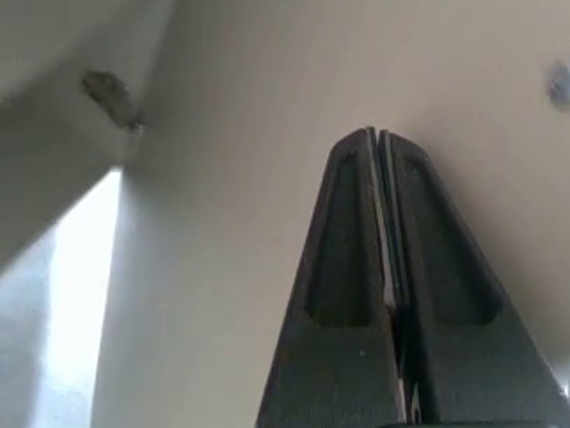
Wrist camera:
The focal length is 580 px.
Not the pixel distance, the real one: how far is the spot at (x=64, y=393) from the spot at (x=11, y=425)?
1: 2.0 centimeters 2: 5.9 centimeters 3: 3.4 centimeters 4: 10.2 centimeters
2
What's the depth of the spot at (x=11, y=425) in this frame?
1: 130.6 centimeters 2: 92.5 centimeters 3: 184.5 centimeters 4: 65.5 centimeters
4
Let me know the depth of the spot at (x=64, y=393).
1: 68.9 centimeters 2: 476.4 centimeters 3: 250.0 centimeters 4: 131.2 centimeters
1
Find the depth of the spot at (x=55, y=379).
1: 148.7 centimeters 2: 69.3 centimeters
2
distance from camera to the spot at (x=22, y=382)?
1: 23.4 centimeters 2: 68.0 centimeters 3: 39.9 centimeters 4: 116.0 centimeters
2
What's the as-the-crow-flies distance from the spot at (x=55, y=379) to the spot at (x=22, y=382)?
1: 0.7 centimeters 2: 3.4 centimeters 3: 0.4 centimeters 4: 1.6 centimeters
2
